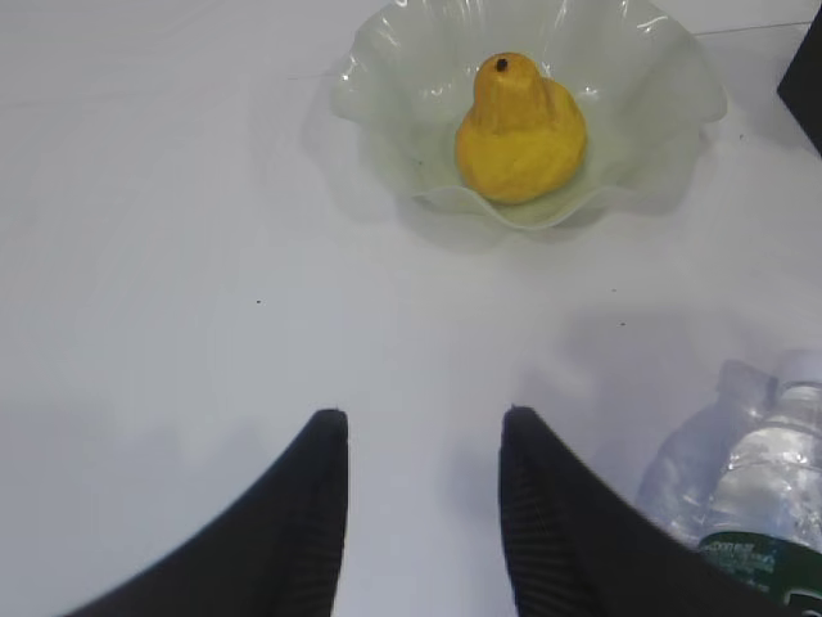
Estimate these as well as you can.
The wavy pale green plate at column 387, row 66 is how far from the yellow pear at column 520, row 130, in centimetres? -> 11.7 cm
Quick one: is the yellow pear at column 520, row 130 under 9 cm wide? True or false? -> True
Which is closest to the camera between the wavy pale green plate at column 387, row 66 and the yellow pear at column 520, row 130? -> The yellow pear
